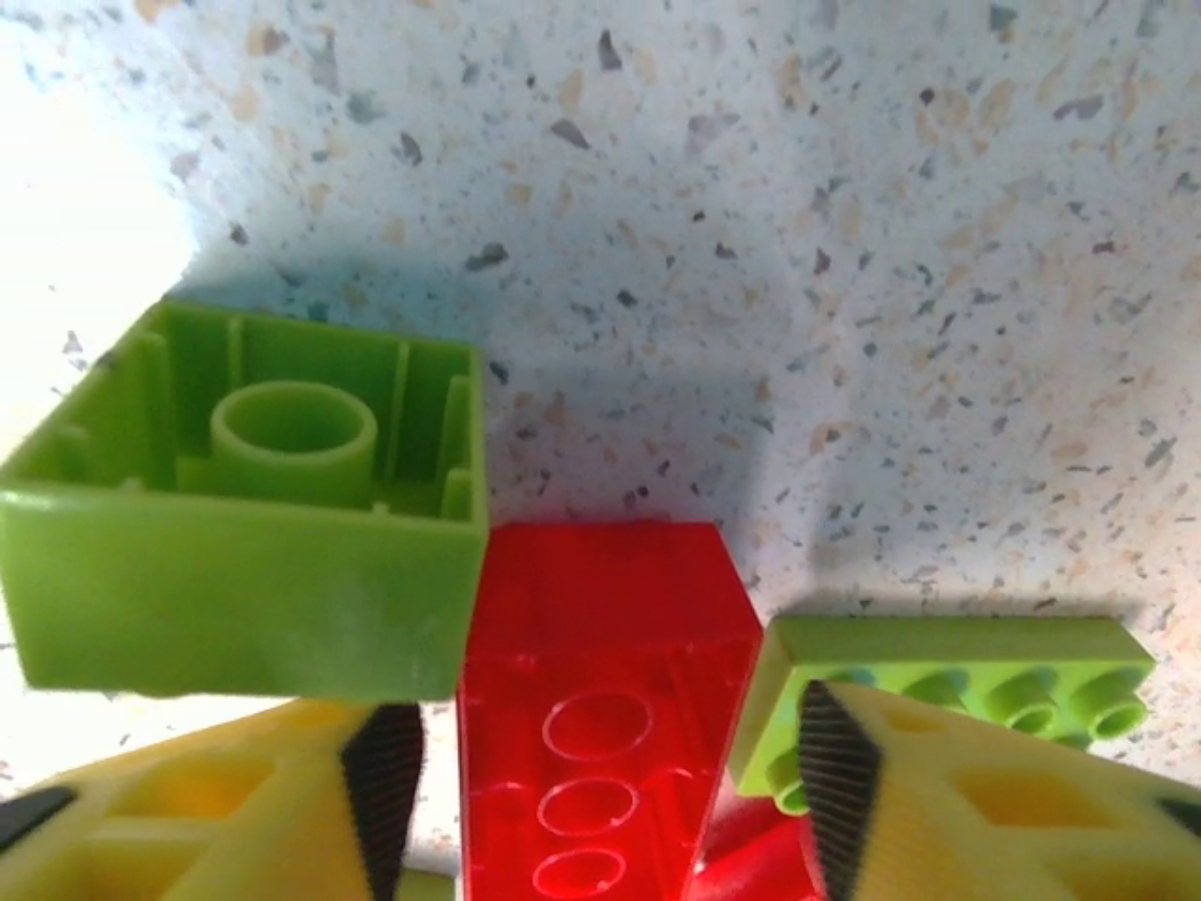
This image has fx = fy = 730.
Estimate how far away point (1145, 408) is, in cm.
9.7
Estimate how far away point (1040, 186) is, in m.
0.078
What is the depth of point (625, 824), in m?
0.093
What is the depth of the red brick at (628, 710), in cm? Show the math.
Physical span: about 3.1 cm
Edge pixels: (458, 710), (738, 710)
Apparent span = 738 - 458 = 280 px
Distance from the camera = focal length * physical span / apparent span = 730 * 3.1 / 280 = 8.1 cm
